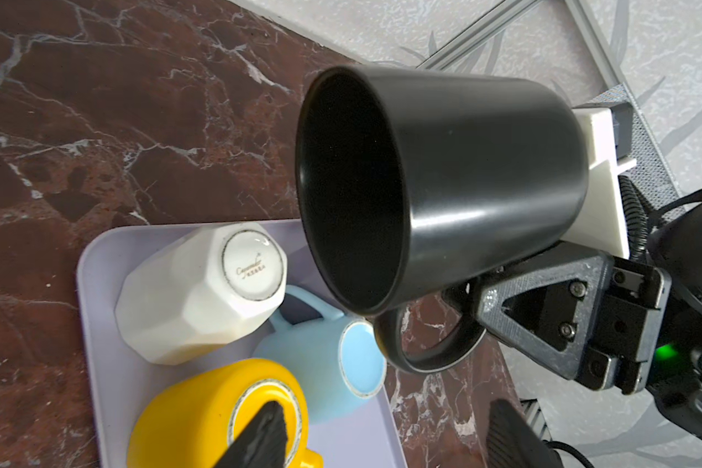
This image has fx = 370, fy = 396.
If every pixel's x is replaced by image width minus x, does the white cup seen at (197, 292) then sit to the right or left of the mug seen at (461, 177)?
right
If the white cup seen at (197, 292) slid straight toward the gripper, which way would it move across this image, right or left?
right
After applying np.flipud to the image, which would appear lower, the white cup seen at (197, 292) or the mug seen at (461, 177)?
the mug
